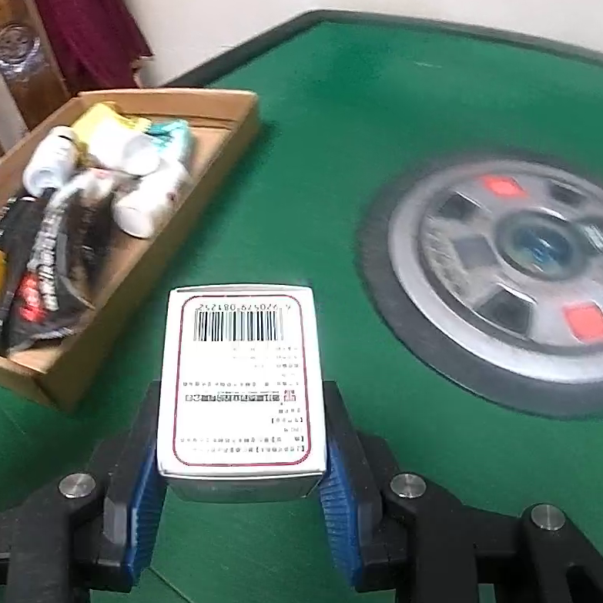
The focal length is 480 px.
Check whether the width of the shorter red-bordered medicine box is under 3 inches. (Y/N)
Y
